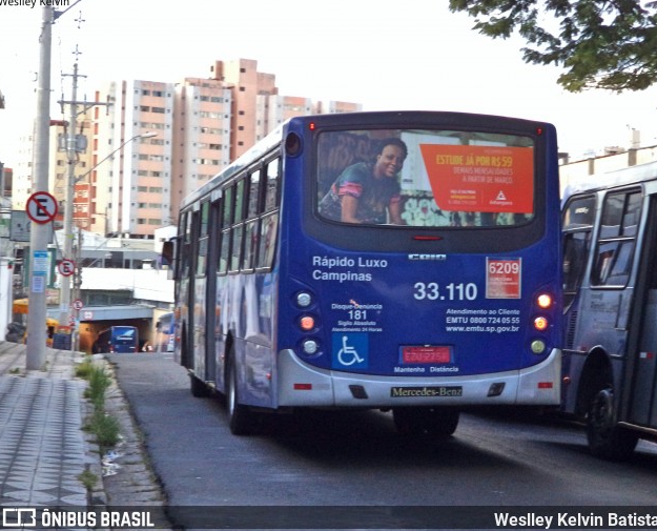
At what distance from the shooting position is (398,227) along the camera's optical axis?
1062 cm

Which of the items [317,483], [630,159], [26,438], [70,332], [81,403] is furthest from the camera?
[70,332]

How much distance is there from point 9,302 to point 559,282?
5381 centimetres

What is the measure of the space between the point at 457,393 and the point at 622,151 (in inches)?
1348

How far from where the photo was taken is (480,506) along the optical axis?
344 inches

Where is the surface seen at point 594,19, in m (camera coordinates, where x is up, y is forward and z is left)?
(2.96, 14.89, -3.20)

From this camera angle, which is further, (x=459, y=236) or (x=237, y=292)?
(x=237, y=292)

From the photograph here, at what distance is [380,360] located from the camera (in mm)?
10482

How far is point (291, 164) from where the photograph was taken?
1066 cm

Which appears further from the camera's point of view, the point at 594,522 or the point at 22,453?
the point at 22,453

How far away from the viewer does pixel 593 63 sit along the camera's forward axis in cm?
1483

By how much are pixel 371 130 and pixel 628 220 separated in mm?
2857

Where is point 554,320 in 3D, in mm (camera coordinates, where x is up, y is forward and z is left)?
(-477, 10776, -1970)

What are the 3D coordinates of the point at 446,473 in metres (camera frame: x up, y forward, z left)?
(-1.77, 10.49, -1.00)

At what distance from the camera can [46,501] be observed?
8251 millimetres

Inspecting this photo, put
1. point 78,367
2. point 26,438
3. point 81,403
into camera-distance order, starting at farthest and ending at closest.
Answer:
point 78,367 → point 81,403 → point 26,438

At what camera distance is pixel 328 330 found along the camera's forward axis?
34.3 ft

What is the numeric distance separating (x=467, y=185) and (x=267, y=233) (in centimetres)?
197

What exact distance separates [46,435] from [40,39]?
14413mm

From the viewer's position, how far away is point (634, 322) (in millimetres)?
11103

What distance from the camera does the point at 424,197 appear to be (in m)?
10.7

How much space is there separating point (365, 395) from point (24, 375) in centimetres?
1408

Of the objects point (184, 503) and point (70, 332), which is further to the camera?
point (70, 332)
